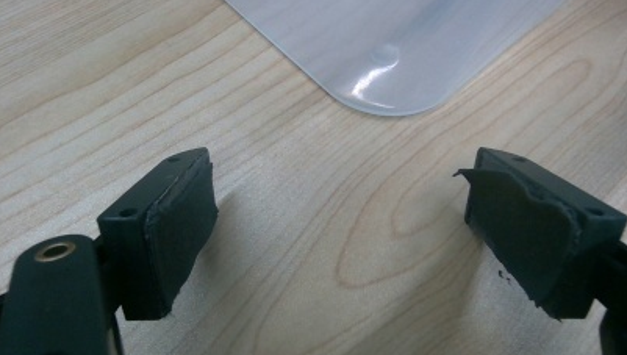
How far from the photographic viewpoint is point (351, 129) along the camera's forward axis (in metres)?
0.12

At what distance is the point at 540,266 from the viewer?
6.8 cm

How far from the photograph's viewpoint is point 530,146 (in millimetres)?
115

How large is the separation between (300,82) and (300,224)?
2.13 inches

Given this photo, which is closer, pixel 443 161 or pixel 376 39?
pixel 443 161

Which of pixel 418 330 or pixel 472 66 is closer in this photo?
pixel 418 330

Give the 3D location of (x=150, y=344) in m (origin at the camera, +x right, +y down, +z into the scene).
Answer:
(-0.043, 0.045, 0.091)

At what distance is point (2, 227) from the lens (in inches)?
4.09

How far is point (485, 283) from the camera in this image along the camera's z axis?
0.10 meters

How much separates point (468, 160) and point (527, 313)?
49 millimetres

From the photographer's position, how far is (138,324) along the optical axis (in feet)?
0.30

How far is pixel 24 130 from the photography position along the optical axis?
118 millimetres

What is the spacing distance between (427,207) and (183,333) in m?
0.08

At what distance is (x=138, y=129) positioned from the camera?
0.12 m

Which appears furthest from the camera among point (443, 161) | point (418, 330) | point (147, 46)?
point (147, 46)

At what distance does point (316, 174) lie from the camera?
0.363 feet

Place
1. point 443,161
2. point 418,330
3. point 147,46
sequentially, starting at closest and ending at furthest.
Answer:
point 418,330 → point 443,161 → point 147,46

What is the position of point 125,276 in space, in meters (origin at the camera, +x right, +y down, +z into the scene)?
(-0.035, 0.019, 0.064)

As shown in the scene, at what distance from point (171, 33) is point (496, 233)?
13.5 cm

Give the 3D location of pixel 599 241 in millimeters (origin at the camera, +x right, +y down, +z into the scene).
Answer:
(52, 12, 60)

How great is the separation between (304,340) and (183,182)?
52mm

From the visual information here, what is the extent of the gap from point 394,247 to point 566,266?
45mm
